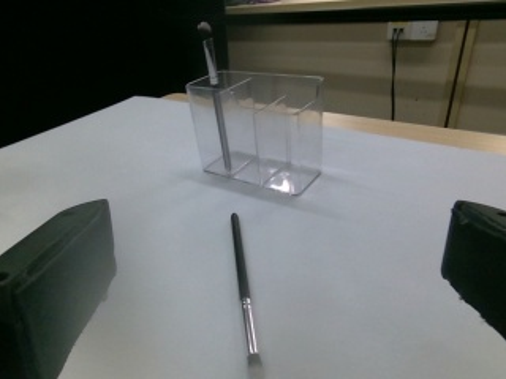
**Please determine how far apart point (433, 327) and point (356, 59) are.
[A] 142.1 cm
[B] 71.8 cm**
A

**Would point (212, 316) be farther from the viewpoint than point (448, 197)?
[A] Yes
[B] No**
B

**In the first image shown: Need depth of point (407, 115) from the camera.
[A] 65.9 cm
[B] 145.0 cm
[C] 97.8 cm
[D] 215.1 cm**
B

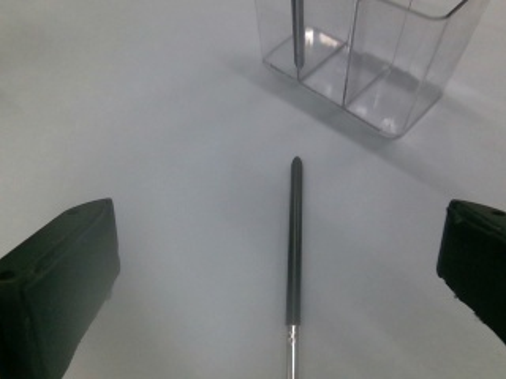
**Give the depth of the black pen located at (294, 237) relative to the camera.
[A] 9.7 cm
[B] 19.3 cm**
B

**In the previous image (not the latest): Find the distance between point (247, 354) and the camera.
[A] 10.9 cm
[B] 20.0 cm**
B

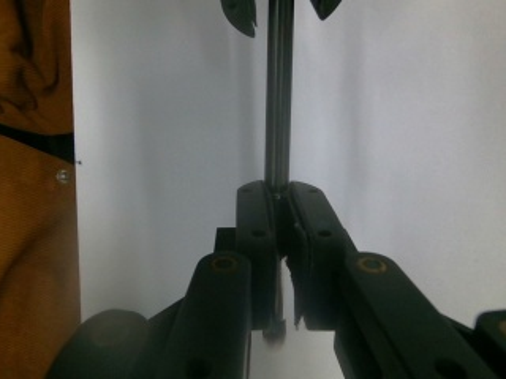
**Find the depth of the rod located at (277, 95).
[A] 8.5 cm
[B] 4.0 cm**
A

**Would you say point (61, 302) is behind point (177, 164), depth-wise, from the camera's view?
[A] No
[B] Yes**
B

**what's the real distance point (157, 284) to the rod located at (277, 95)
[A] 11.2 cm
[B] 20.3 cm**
A

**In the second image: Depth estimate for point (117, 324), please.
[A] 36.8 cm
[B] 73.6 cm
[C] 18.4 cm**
C

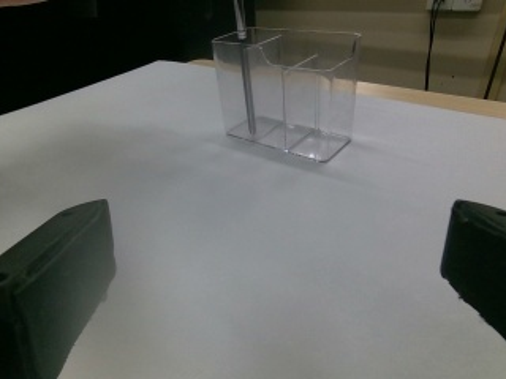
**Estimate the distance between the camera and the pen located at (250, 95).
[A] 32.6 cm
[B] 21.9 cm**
A

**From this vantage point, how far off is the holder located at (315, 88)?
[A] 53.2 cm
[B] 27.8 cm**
B

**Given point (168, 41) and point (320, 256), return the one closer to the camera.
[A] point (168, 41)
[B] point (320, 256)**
B

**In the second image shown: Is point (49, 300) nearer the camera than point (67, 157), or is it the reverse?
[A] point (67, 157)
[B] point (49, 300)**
B

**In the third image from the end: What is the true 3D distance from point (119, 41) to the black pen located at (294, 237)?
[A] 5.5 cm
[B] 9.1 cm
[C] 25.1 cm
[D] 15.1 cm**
C

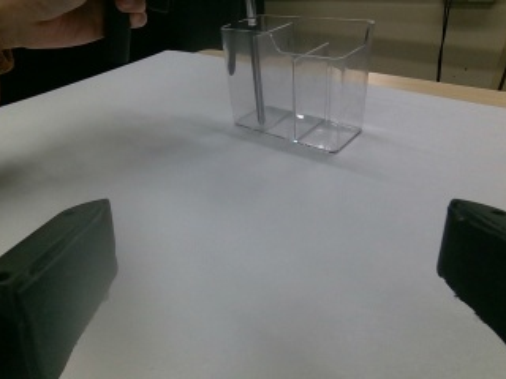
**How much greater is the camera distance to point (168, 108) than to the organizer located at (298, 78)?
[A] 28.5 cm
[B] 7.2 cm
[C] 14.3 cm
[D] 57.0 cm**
C

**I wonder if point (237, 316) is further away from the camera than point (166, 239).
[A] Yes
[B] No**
B

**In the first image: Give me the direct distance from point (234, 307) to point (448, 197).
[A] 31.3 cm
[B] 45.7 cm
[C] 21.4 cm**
C

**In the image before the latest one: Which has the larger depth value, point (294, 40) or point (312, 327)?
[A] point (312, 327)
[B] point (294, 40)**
B

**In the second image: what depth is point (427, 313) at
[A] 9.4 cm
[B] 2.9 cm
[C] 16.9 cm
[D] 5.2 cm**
C

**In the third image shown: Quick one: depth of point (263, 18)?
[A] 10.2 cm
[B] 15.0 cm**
B

